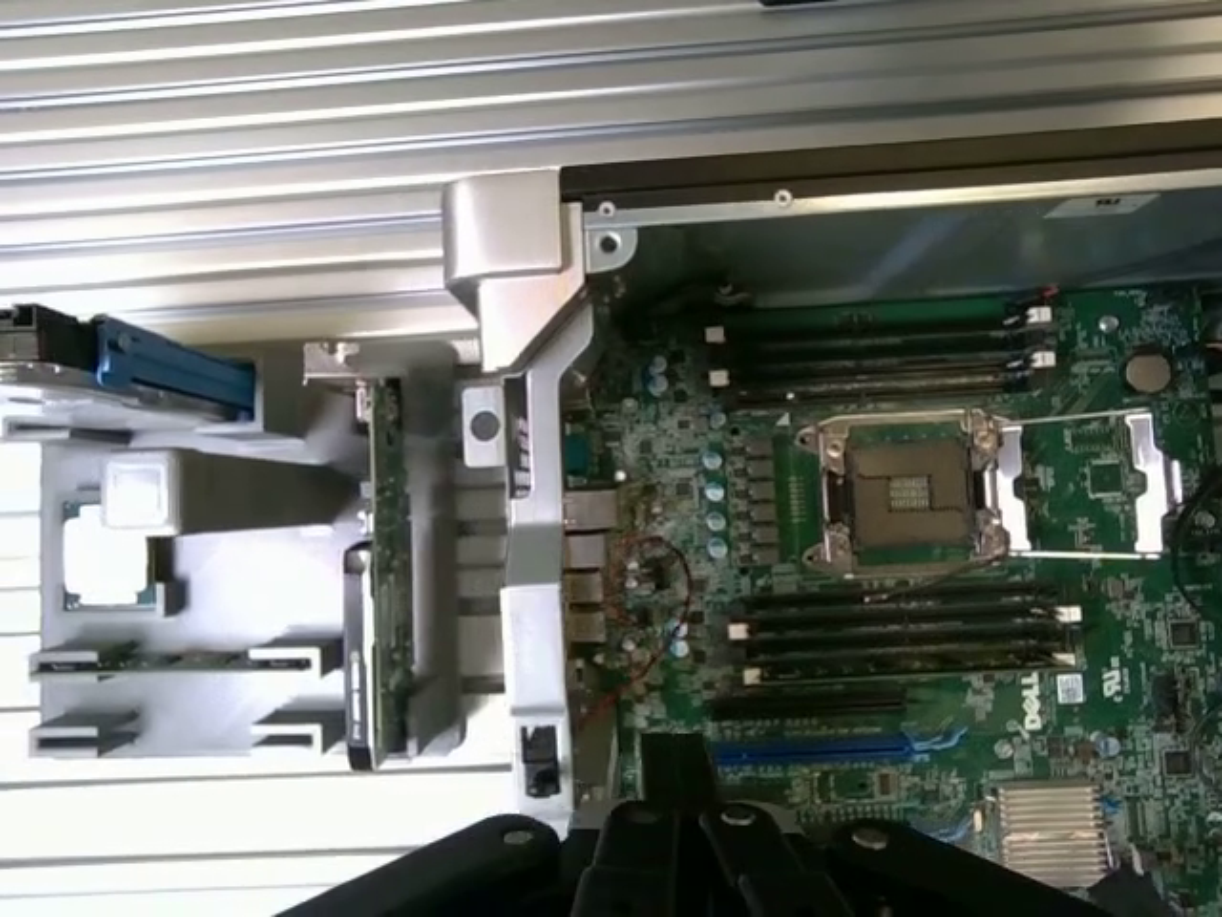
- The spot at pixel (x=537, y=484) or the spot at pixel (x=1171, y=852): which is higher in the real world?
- the spot at pixel (x=537, y=484)
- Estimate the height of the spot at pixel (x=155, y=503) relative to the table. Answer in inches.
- approximately 5.8 inches
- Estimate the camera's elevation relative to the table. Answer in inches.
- approximately 15.0 inches
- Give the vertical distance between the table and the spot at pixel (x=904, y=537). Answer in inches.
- approximately 0.9 inches
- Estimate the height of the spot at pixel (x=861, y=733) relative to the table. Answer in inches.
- approximately 0.8 inches
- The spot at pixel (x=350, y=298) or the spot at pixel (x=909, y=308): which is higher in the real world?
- the spot at pixel (x=909, y=308)
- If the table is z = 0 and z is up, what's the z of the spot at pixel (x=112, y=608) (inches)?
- approximately 0.7 inches
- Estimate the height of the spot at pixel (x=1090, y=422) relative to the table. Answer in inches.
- approximately 0.8 inches
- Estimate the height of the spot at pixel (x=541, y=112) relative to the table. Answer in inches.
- approximately 0.0 inches
